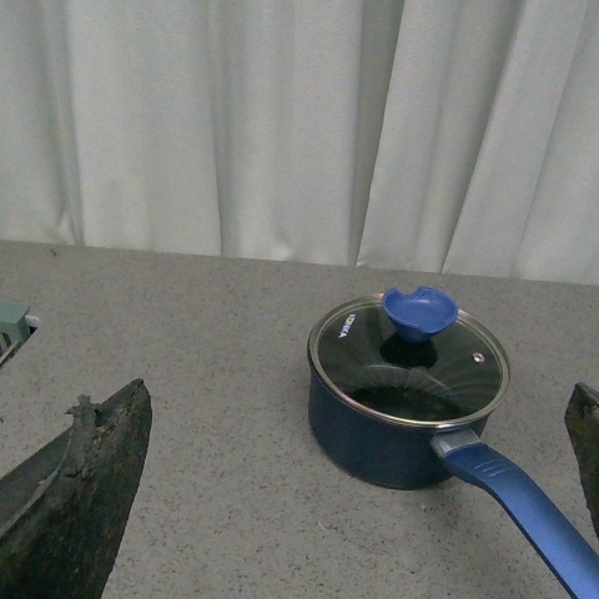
**Question:** how much further forward from the gripper tips to the pot at column 399, row 421
1. 0.100 metres
2. 0.705 metres
3. 0.367 metres
4. 0.191 metres
**Answer:** 4

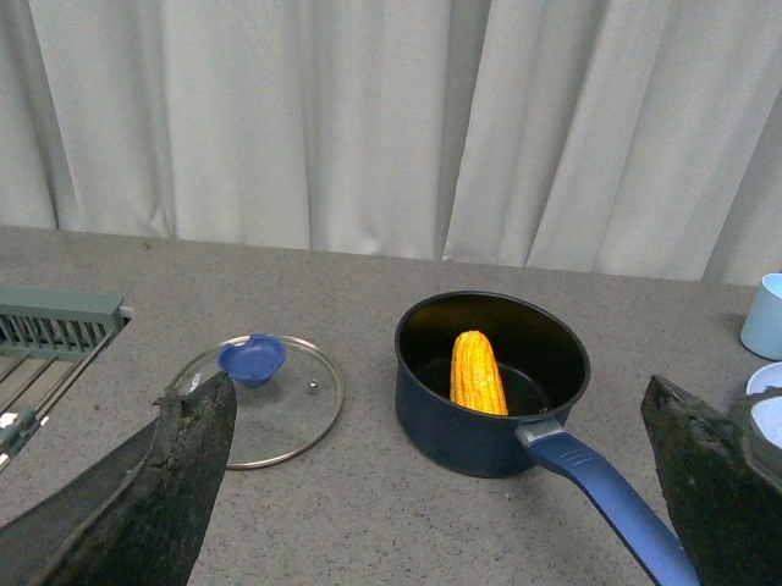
**Question:** how much further forward from the gripper tips to the long blue handle at column 557, row 451
1. 0.162 metres
2. 0.317 metres
**Answer:** 1

